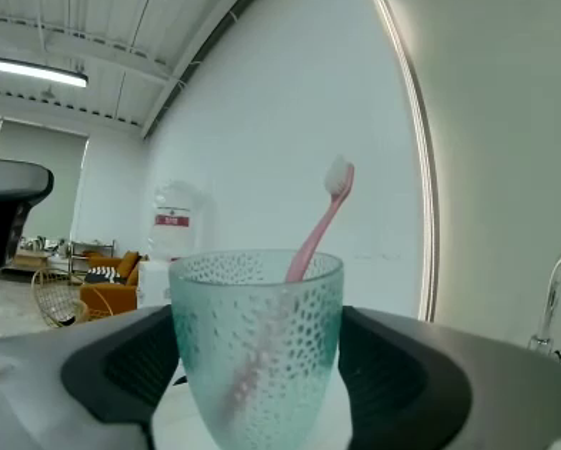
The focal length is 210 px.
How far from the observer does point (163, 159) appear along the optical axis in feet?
7.254

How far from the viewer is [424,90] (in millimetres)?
553

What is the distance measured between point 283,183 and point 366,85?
0.425m

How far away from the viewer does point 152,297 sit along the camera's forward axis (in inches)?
40.08

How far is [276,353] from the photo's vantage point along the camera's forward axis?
6.7cm

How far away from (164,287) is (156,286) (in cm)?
4.7

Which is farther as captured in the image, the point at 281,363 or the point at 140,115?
the point at 140,115

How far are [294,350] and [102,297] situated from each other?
174.2 centimetres

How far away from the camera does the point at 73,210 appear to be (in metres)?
2.692

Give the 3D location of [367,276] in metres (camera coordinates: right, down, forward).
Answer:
(0.219, 0.131, 0.528)

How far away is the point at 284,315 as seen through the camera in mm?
66

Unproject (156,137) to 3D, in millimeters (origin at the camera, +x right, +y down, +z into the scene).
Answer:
(-1925, -1336, 2834)

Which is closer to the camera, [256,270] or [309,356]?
[309,356]

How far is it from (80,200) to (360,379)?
429.5 centimetres

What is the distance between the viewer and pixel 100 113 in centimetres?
269.3

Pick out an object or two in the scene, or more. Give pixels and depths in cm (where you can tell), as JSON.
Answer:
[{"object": "cup", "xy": [259, 357], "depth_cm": 6.6}, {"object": "toothbrush", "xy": [313, 240]}]

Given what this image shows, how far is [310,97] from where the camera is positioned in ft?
2.288

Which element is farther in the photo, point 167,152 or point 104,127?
point 104,127
